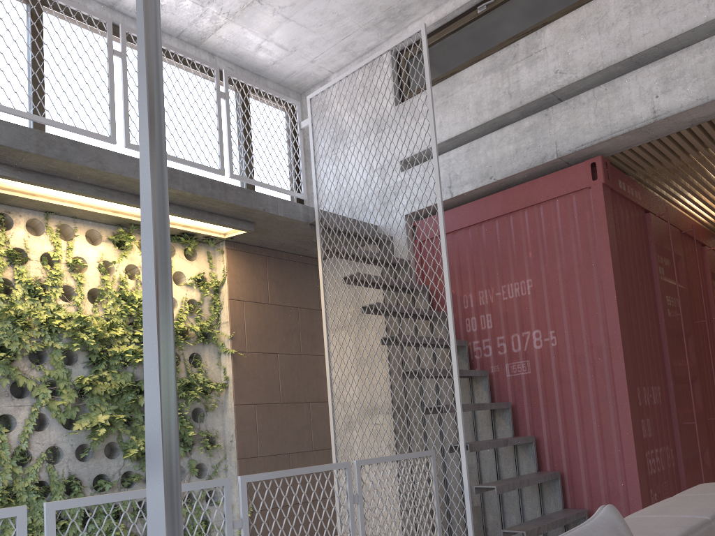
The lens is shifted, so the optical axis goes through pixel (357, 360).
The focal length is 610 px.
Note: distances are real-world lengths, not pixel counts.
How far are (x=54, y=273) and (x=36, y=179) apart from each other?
2.94 ft

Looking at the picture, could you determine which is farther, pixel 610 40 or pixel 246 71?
pixel 246 71

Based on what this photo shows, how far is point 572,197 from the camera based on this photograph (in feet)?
16.4

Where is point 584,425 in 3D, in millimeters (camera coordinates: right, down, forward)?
(1810, 519, 4876)

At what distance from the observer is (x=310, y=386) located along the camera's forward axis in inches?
253

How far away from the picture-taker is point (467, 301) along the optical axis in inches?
223

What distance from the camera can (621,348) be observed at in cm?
468

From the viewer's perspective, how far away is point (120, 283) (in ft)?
17.2

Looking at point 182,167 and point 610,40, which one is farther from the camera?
point 182,167

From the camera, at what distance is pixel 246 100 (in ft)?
21.4

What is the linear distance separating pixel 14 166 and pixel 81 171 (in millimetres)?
403

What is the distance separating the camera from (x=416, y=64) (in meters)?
6.13

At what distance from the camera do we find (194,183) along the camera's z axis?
4.72m

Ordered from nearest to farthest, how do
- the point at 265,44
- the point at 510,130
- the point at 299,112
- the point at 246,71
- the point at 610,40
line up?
the point at 610,40 → the point at 510,130 → the point at 299,112 → the point at 265,44 → the point at 246,71

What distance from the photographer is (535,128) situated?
201 inches

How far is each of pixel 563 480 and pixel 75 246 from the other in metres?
4.41

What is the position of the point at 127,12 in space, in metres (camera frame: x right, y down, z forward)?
(-2.10, -3.18, 5.58)

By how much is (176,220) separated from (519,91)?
3.13 m

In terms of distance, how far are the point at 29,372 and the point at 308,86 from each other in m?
4.46

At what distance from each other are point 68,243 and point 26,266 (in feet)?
1.28

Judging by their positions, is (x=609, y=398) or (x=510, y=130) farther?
(x=510, y=130)

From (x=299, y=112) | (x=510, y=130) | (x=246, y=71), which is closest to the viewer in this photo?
(x=510, y=130)

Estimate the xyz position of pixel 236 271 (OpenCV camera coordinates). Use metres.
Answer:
(-1.17, -0.86, 5.92)
